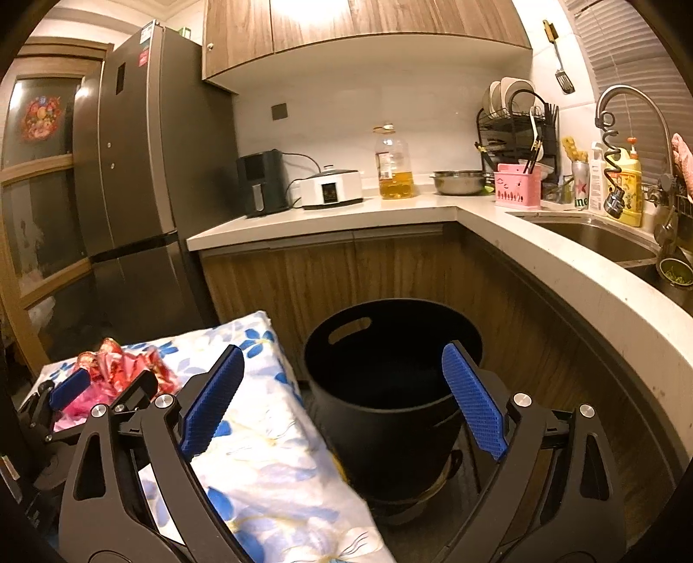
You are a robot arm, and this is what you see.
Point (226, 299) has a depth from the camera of 100.1 centimeters.
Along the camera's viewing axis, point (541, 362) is 33.5 centimeters out.
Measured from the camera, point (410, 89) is 108.9 centimeters away.
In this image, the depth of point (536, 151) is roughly 52.0 centimeters.
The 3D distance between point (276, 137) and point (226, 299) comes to 89.3 centimeters.
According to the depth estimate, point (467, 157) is 118.2 centimeters from the camera.
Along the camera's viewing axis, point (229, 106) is 115.0 centimeters out.
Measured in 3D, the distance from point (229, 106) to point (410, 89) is 98.3 centimeters.
